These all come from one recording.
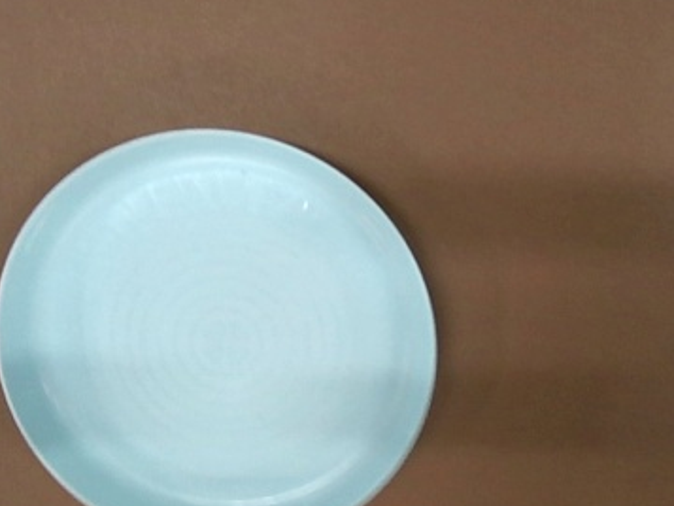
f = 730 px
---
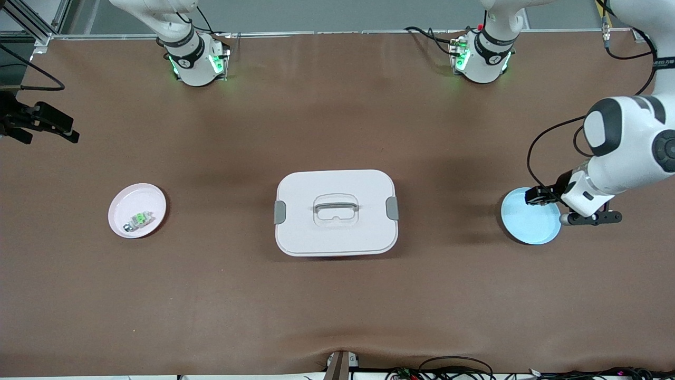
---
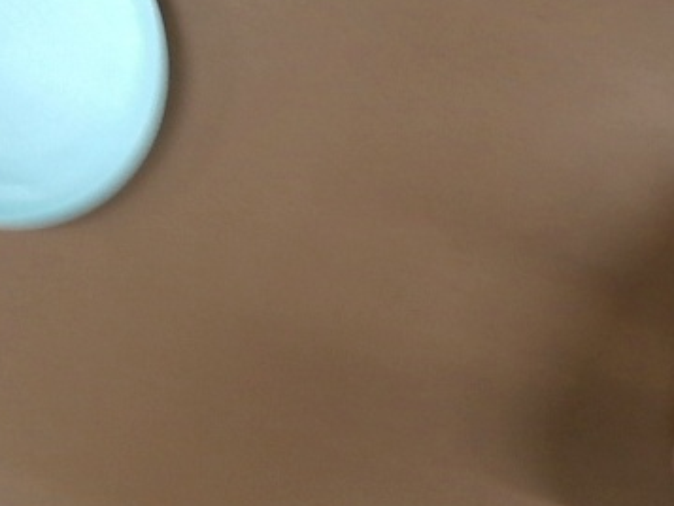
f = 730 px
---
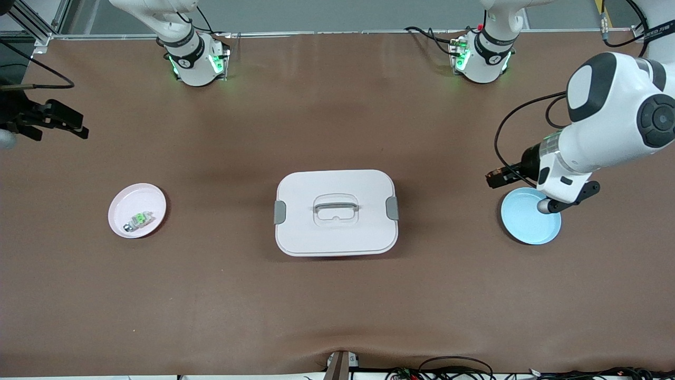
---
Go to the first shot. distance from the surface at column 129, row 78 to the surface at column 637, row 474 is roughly 29.1 centimetres
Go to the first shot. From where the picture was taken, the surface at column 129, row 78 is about 31.9 centimetres away.
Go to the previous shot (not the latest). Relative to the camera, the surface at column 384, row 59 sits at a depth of 40.8 centimetres.
